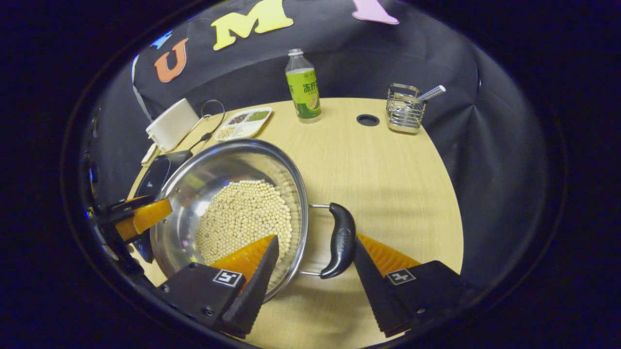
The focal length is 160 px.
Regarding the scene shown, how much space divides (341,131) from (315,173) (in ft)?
0.46

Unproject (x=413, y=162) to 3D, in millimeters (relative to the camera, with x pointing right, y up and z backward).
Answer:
(188, 33, -244)

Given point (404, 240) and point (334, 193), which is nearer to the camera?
point (404, 240)

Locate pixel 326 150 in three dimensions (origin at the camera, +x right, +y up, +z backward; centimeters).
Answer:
(2.8, 5.9, -29.2)

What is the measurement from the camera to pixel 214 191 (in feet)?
0.82

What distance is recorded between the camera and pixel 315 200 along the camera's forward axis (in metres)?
0.23

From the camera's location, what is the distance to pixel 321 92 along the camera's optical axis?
0.52m

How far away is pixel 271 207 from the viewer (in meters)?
0.22

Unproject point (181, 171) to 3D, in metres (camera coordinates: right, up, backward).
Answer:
(-0.238, 0.015, -0.208)

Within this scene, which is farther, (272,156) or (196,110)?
(196,110)

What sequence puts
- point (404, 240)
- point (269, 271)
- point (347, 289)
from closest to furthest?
1. point (269, 271)
2. point (347, 289)
3. point (404, 240)

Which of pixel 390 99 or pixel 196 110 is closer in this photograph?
pixel 390 99

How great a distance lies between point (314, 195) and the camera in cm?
23.6

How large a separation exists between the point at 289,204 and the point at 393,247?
6.20 inches

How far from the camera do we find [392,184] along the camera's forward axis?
224mm

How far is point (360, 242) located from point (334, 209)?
1.78 inches

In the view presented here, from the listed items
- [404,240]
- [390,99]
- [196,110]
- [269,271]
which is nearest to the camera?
[269,271]

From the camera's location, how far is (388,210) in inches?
7.87

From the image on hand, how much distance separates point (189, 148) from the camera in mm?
378

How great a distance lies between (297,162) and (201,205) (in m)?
0.21

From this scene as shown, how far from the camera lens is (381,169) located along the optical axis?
245 millimetres

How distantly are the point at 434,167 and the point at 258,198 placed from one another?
0.32m
